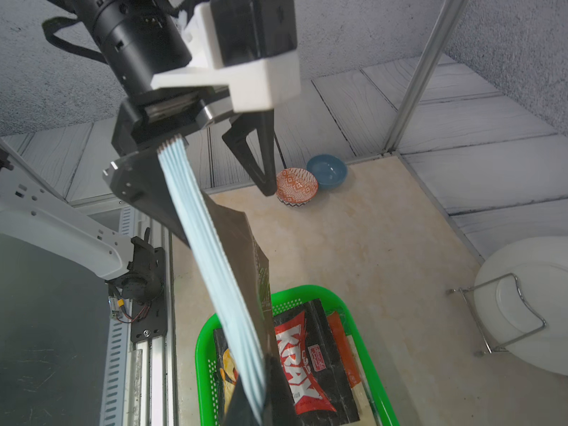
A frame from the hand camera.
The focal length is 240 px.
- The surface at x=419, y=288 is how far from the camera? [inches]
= 21.0
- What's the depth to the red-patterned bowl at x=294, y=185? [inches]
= 24.9
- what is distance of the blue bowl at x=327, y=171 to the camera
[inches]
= 27.4
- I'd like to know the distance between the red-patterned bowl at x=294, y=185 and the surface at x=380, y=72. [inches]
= 13.4
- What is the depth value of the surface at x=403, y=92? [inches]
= 27.6
